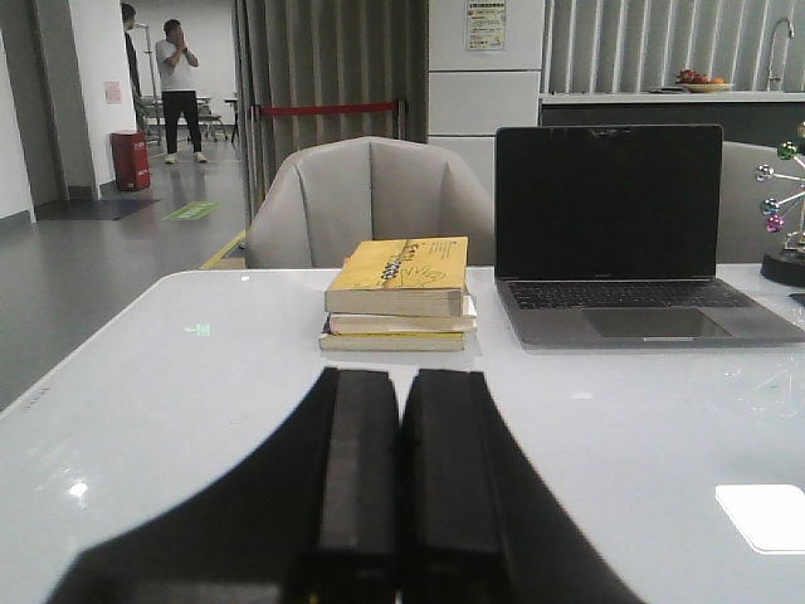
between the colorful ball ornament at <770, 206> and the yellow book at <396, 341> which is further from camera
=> Of the colorful ball ornament at <770, 206> and the yellow book at <396, 341>, the one sitting further away is the colorful ball ornament.
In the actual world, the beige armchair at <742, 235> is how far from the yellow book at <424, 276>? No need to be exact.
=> Taking depth into account, the beige armchair at <742, 235> and the yellow book at <424, 276> are 704 mm apart.
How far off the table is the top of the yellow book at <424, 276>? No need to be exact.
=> The top of the yellow book at <424, 276> is 70 mm above the table.
